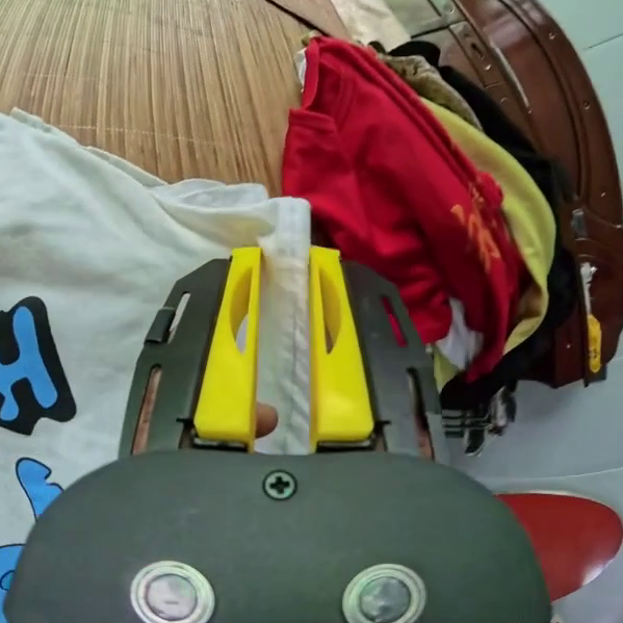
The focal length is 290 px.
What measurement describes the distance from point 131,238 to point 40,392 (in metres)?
0.124

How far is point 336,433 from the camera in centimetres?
6.8

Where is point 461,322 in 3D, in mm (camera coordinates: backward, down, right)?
(-490, 27, 264)

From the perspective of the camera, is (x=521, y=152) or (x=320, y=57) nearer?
(x=320, y=57)

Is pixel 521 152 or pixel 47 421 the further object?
pixel 521 152

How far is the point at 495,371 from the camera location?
627 millimetres

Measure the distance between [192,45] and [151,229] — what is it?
0.966ft

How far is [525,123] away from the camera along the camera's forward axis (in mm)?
782

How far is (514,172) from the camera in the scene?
41.8cm

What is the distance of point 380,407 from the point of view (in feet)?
0.240

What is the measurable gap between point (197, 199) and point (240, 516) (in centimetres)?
23.4

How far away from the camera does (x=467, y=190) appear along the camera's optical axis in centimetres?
34.9

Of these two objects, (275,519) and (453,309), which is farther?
(453,309)

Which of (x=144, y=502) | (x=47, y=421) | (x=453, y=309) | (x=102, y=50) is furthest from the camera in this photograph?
(x=453, y=309)

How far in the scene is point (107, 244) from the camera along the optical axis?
0.536ft

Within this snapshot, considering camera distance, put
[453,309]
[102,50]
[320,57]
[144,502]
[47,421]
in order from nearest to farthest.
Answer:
[144,502] < [47,421] < [102,50] < [320,57] < [453,309]

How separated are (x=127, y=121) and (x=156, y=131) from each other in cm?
3.2

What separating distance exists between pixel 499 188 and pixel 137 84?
1.825 feet

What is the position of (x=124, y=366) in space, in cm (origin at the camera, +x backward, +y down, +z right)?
(-17.6, 4.3, -12.6)

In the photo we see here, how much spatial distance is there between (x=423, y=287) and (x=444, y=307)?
0.059 metres

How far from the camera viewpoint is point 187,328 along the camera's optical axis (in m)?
0.083

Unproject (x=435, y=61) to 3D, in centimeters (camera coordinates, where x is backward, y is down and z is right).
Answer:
(-61.9, -70.1, 39.4)

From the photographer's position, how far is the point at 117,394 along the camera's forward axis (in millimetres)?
171
